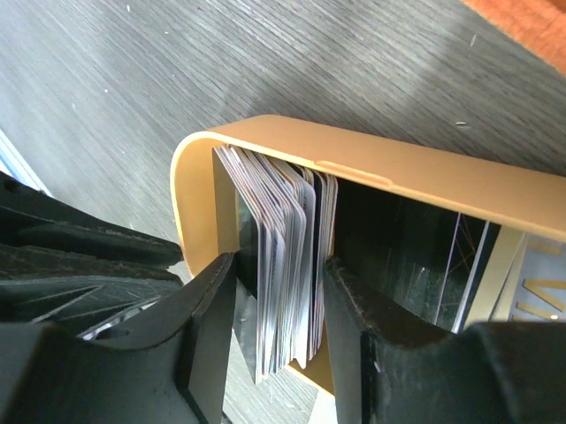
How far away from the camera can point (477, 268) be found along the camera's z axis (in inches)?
5.06

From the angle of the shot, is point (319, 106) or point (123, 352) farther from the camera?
point (319, 106)

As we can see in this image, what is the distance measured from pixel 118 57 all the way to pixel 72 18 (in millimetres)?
56

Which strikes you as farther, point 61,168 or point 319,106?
point 61,168

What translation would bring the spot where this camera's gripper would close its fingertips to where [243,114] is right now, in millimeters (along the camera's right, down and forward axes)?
(-18, -68, 40)

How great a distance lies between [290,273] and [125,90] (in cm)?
18.9

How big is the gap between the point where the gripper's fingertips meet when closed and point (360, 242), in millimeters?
36

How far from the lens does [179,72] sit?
210mm

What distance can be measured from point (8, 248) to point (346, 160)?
0.14 meters

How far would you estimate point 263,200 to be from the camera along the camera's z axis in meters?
0.13

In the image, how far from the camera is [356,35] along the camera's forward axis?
0.14 m

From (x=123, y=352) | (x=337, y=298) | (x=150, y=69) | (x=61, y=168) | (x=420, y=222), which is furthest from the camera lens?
(x=61, y=168)

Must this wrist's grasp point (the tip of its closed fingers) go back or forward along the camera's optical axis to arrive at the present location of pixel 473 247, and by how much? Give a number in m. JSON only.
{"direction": "back", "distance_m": 0.022}

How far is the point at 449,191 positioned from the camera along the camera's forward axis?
10.3 cm

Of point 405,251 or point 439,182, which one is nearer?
point 439,182

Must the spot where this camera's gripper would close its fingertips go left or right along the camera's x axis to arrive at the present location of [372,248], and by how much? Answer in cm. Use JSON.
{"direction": "right", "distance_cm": 3.8}

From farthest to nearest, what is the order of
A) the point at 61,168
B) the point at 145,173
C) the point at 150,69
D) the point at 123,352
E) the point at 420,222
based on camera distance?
1. the point at 61,168
2. the point at 145,173
3. the point at 150,69
4. the point at 420,222
5. the point at 123,352

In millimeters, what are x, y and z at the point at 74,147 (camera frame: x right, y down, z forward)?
(-193, -59, 355)

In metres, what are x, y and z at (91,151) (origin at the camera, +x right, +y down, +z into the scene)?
(-0.166, -0.052, 0.332)

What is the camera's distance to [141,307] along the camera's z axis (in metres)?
0.19

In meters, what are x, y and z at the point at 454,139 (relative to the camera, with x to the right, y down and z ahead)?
(0.057, -0.024, 0.126)

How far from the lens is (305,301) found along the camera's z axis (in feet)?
0.48

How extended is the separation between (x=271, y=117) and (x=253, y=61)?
0.093ft

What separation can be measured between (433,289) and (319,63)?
9.7 cm

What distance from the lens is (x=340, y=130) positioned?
0.15 meters

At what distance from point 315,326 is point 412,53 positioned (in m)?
0.11

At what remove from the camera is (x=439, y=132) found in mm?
129
